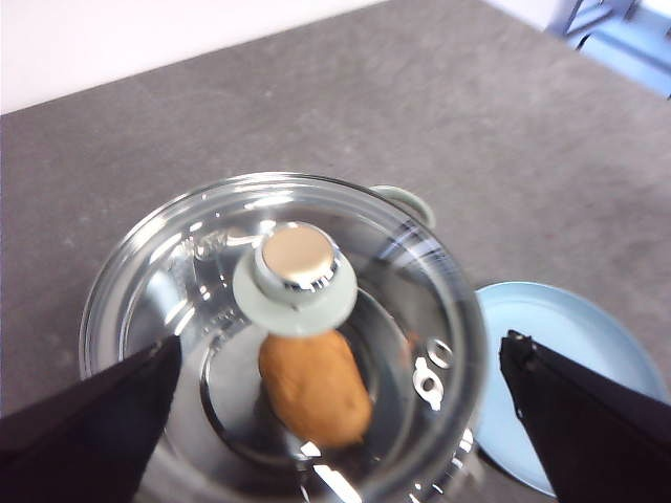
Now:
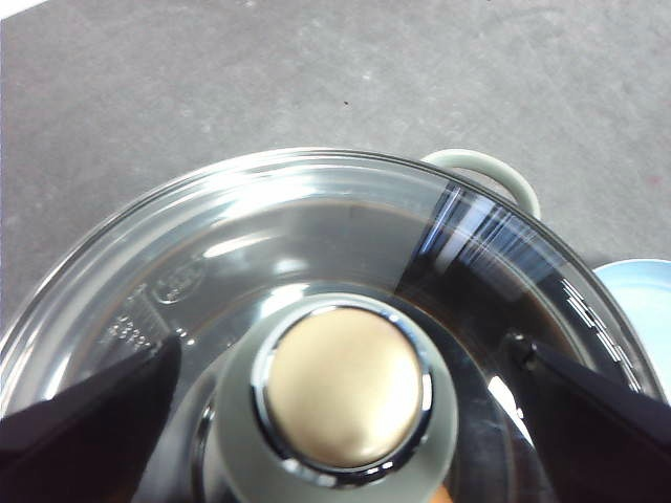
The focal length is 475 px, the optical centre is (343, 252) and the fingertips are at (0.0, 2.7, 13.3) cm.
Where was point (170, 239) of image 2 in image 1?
[210, 215]
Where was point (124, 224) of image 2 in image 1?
[185, 203]
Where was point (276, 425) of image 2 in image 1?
[268, 266]
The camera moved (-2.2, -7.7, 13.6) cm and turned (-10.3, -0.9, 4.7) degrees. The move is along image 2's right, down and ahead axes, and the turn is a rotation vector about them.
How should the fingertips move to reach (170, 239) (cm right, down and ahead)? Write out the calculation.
Same point in image 1: (210, 215)
Lens distortion: small
Without the rotation = (210, 215) rotated by (10.3, 0.9, -4.7) degrees = (208, 139)
Parallax in y = 139 − 239 = -100 px
Pixels from centre = 139 − 252 = -113 px
Depth = (focal length × move down − pixels from centre × move ahead) / parallax = (475 × (-7.7) − (-113) × 13.6) / (-100) = (-3657.5 − (-1536.8)) / (-100) = -2120.7 / (-100) = 21.2 cm
Right of the camera = (x − centre x) × depth / focal length = (170 − 343) × 21.2 / 475 = -7.7 cm
Down from the camera = (y − centre y) × depth / focal length = (239 − 252) × 21.2 / 475 = -0.6 cm
Offset = (right, down, depth) − fingertips = (-7.7, -0.6, 21.2) − (0.0, 2.7, 13.3) = (-7.7, -3.3, 7.9) cm
Between the fingers? no
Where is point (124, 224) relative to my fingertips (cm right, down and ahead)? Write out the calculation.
Same point in image 1: (185, 203)
Lens distortion: small
Without the rotation = (185, 203) rotated by (10.3, 0.9, -4.7) degrees = (181, 128)
Parallax in y = 128 − 224 = -96 px
Pixels from centre = 128 − 252 = -124 px
Depth = (focal length × move down − pixels from centre × move ahead) / parallax = (475 × (-7.7) − (-124) × 13.6) / (-96) = (-3657.5 − (-1686.4)) / (-96) = -1971.1 / (-96) = 20.5 cm
Right of the camera = (x − centre x) × depth / focal length = (124 − 343) × 20.5 / 475 = -9.5 cm
Down from the camera = (y − centre y) × depth / focal length = (224 − 252) × 20.5 / 475 = -1.2 cm
Offset = (right, down, depth) − fingertips = (-9.5, -1.2, 20.5) − (0.0, 2.7, 13.3) = (-9.5, -3.9, 7.2) cm
Between the fingers? no
